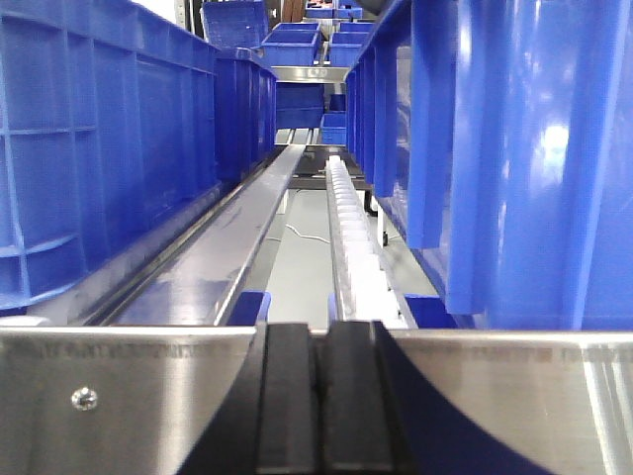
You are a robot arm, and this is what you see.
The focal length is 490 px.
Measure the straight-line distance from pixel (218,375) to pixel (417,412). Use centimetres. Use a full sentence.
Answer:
Between pixel (218,375) and pixel (417,412), the distance is 13.0 centimetres.
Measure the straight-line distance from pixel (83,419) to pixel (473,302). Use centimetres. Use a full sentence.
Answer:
Between pixel (83,419) and pixel (473,302), the distance is 16.9 centimetres.
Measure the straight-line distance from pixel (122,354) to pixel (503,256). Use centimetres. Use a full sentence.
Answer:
Between pixel (122,354) and pixel (503,256), the distance is 15.8 centimetres.
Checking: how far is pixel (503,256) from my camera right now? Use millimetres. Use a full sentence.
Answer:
Pixel (503,256) appears at a camera distance of 203 millimetres.
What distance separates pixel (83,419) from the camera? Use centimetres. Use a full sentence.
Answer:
The range from the camera to pixel (83,419) is 18.3 centimetres.
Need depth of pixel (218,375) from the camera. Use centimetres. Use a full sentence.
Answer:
The z-distance from the camera to pixel (218,375) is 19.1 centimetres.
